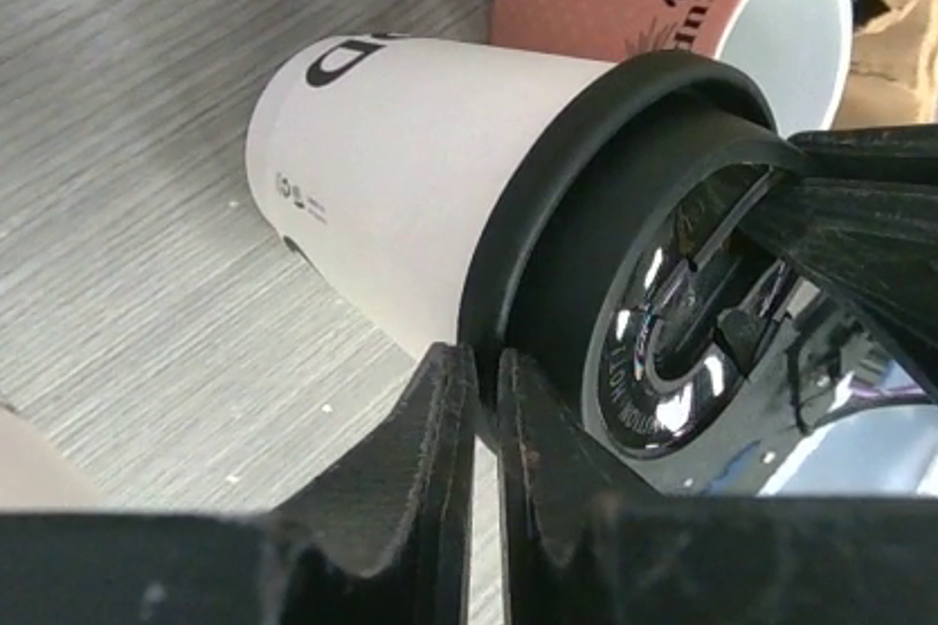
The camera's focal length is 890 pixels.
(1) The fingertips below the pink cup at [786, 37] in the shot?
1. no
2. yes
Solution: 2
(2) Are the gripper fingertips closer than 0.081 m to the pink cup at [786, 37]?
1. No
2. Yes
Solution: 1
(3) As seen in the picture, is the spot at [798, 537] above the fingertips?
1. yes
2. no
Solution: 2
